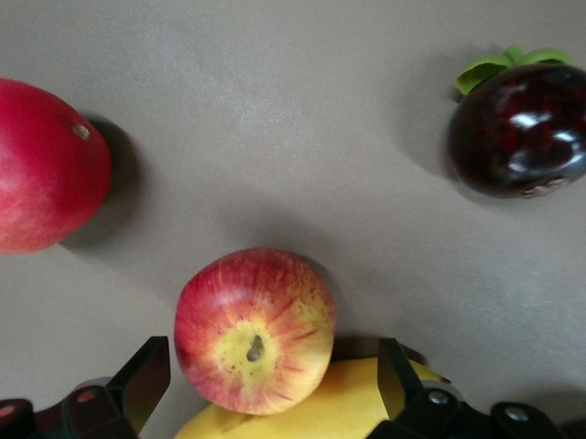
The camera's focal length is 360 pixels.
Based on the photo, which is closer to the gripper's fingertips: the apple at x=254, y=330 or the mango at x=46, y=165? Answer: apple
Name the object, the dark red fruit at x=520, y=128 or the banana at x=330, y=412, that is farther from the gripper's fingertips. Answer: dark red fruit
